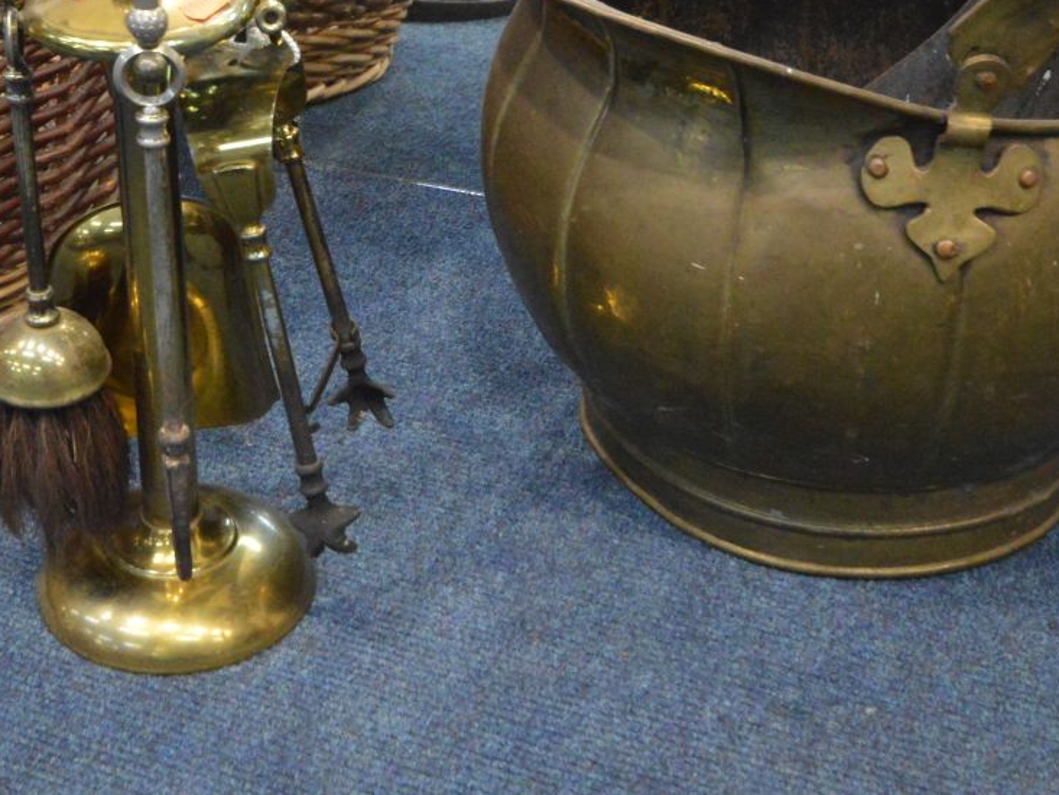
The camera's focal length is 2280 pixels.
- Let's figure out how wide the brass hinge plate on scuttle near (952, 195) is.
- Close to 8.7 centimeters.
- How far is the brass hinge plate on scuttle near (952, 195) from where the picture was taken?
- Its depth is about 107.2 centimeters.
